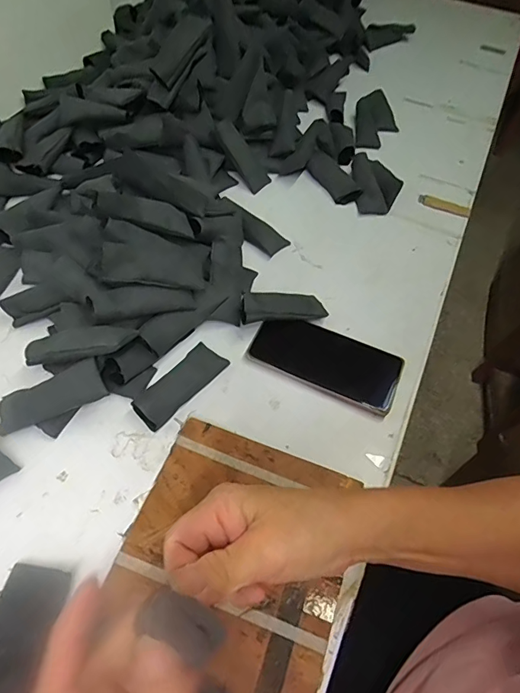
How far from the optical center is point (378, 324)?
535 millimetres

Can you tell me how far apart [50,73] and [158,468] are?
27.70 inches

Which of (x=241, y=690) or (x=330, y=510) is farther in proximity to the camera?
(x=241, y=690)

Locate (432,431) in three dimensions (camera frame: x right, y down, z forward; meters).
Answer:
(0.504, 0.248, 1.305)

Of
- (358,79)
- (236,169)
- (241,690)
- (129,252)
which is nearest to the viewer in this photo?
(241,690)

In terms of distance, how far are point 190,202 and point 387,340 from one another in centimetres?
27.8

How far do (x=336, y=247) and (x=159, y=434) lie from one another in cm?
33.2

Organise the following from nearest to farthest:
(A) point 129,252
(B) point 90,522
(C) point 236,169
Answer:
1. (B) point 90,522
2. (A) point 129,252
3. (C) point 236,169

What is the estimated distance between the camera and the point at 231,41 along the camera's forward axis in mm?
652

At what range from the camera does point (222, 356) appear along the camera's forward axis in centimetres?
49.2

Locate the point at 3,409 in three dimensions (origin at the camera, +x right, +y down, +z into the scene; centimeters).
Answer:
(-24.4, 6.0, 42.6)

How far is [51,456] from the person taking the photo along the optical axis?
1.360 feet

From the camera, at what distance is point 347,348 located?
1.662 feet

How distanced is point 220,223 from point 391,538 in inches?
15.48

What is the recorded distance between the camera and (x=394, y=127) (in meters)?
0.778

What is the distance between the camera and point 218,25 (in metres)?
0.647

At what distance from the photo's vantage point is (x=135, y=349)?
444 mm

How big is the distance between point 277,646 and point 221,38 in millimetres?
751

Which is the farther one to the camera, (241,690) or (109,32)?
(109,32)

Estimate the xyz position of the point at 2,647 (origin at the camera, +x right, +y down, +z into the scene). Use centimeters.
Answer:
(-18.0, 21.0, 31.2)

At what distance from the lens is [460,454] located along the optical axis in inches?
50.07

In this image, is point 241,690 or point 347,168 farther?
point 347,168

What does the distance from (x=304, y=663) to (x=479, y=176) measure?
70.0 centimetres
